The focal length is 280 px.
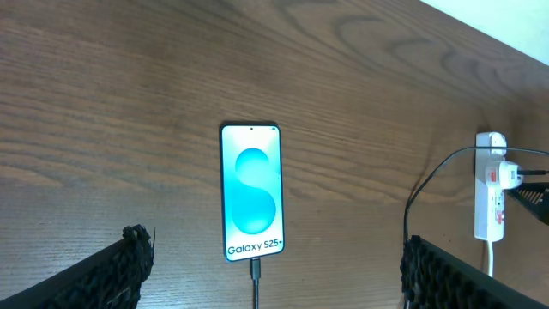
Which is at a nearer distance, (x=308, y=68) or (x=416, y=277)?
(x=416, y=277)

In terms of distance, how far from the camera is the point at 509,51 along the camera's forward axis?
607mm

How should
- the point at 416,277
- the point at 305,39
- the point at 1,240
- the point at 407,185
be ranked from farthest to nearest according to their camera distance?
the point at 407,185 → the point at 305,39 → the point at 1,240 → the point at 416,277

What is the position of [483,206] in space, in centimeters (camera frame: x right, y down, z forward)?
(39.0, 9.7, 52.0)

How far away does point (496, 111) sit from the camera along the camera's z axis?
0.576 meters

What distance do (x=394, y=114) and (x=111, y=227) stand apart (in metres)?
0.416

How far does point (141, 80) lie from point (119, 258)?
250 mm

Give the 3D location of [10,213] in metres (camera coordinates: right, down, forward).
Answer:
(-0.233, 0.051, 0.242)

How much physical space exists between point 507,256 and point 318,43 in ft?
1.951

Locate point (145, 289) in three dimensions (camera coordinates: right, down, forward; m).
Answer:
(-0.136, 0.139, 0.285)

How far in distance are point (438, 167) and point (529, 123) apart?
34.3cm

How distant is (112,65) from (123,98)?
34 mm

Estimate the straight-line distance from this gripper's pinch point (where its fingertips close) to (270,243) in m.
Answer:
0.253

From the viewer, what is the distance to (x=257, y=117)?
13.56 inches

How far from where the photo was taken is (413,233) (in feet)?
1.504

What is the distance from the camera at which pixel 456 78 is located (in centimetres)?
52.1

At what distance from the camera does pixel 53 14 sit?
0.848 feet

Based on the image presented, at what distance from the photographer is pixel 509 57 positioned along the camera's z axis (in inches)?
23.80

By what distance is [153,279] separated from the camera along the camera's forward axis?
0.289 meters

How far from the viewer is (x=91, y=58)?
0.270 metres

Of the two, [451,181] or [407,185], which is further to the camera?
[451,181]

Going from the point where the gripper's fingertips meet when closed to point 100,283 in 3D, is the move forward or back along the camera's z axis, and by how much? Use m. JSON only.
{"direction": "back", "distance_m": 0.019}

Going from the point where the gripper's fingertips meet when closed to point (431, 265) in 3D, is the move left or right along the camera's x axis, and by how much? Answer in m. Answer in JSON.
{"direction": "right", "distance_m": 0.047}

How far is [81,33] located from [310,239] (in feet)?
1.128

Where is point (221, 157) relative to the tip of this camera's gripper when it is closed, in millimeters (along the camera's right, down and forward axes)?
(-62, -31, 224)

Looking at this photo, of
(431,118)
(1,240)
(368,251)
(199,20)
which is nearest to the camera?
(1,240)

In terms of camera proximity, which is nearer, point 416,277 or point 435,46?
point 416,277
